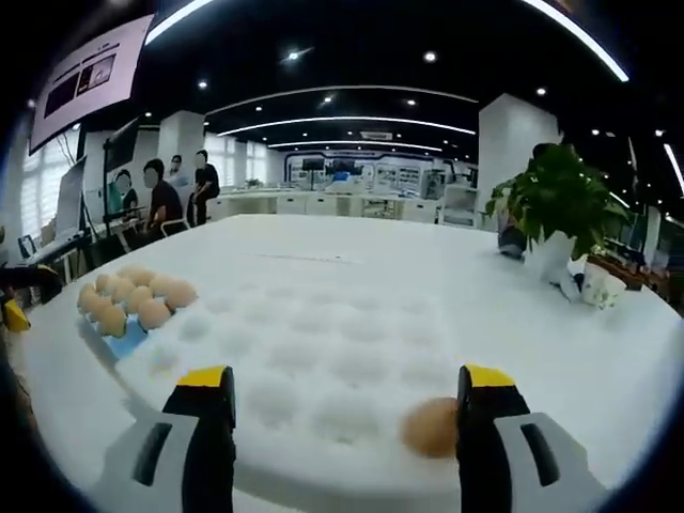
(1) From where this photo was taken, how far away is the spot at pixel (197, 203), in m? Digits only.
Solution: 2.830
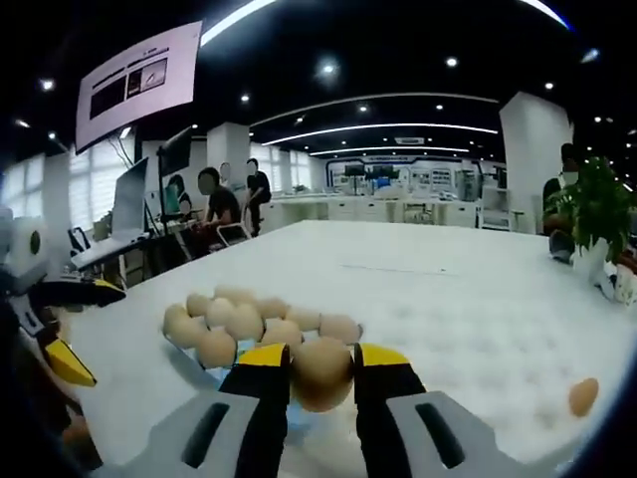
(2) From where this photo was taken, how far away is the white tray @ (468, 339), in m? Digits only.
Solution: 0.205
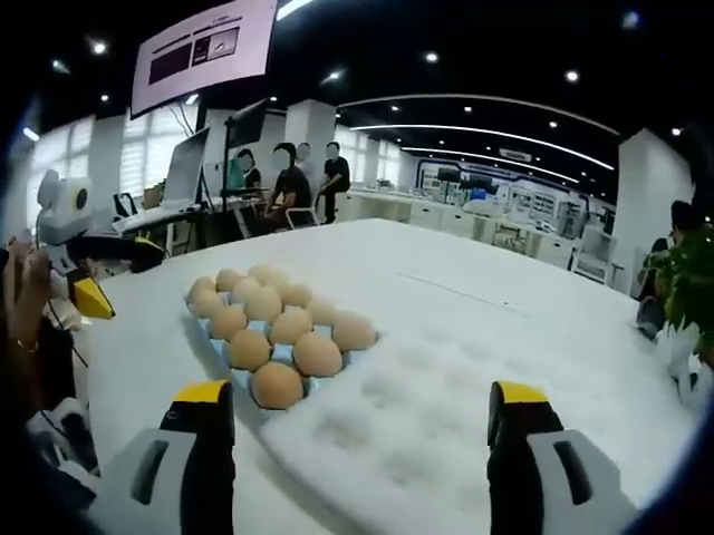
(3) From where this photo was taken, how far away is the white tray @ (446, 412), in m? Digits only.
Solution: 0.149
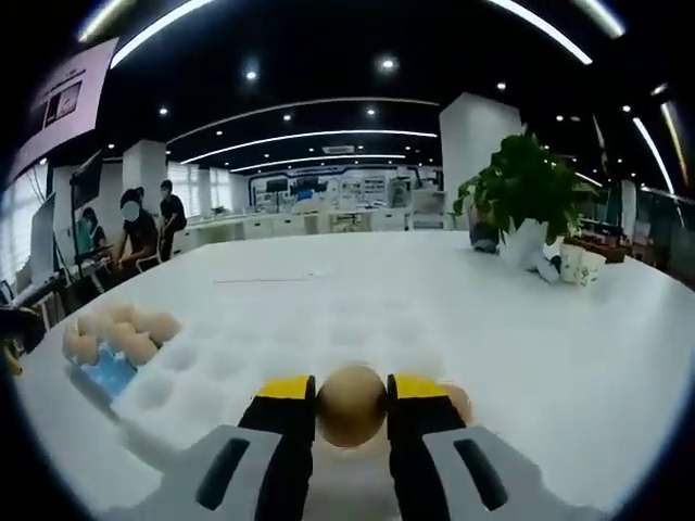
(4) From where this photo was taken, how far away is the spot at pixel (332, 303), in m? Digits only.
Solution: 0.354
